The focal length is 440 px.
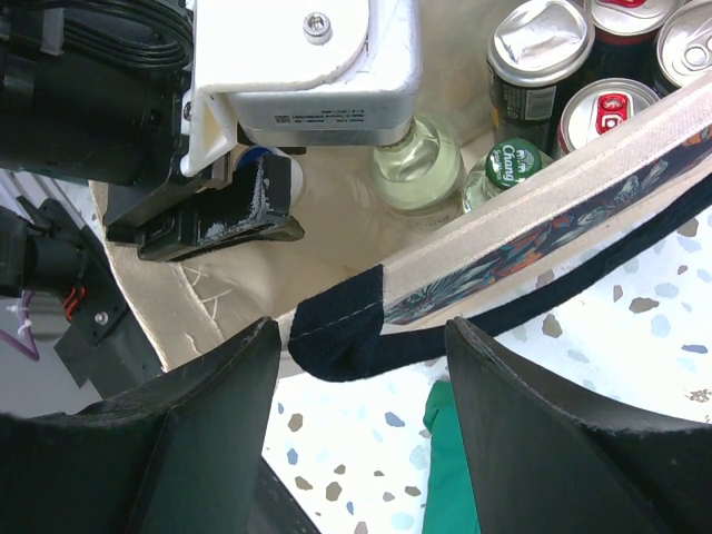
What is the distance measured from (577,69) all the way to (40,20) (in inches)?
9.54

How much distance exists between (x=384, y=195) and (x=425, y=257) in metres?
0.15

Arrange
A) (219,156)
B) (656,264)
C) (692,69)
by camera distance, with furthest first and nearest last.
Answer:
(656,264), (692,69), (219,156)

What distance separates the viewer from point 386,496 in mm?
383

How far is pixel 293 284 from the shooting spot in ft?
0.85

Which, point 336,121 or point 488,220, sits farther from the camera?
point 488,220

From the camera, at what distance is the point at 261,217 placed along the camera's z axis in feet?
0.44

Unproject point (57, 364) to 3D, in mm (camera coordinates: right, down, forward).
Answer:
(-366, 108, 514)

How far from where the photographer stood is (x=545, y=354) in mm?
357

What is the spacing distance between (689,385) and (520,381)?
1.052 feet

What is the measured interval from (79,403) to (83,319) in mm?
95

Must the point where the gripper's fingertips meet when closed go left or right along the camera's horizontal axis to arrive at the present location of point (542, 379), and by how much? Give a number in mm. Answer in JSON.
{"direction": "right", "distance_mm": 38}

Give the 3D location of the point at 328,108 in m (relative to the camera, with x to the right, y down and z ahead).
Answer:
(-0.008, -0.036, 0.094)

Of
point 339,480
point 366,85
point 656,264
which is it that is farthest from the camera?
point 339,480

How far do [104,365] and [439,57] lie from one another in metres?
0.47

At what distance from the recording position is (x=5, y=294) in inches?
16.80

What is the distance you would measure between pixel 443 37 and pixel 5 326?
0.61 metres

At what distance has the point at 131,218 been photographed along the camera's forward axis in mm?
160

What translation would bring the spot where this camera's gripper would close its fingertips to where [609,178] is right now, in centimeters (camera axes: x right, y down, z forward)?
(8.6, -5.1, 0.1)

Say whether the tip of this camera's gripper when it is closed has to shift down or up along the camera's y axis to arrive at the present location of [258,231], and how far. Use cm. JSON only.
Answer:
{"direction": "up", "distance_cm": 3.2}

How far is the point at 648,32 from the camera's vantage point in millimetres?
239

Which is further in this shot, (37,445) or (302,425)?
(302,425)

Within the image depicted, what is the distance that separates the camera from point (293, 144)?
11.7 centimetres

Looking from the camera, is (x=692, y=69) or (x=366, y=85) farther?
(x=692, y=69)

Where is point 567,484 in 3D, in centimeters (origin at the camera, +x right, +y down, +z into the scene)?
(2.9, 3.0, 6.1)

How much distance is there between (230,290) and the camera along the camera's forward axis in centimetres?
21.5

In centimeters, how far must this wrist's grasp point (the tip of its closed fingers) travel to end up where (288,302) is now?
10.7
